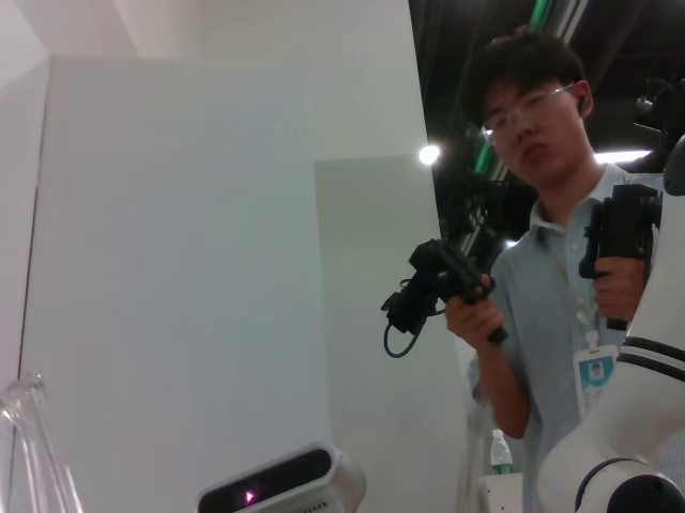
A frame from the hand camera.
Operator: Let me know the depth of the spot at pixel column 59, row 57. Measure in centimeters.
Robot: 99.8 cm from the camera.
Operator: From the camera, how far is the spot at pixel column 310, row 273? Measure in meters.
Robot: The spot at pixel column 310, row 273 sits about 0.919 m away.
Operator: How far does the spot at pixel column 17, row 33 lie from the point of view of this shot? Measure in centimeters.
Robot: Maybe 88.9 cm.
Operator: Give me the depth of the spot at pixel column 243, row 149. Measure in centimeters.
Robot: It's roughly 97.7 cm from the lens.
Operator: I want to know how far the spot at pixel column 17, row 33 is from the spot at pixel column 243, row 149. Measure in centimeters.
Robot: approx 33.5 cm
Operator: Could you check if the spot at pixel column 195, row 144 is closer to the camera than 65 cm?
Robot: no
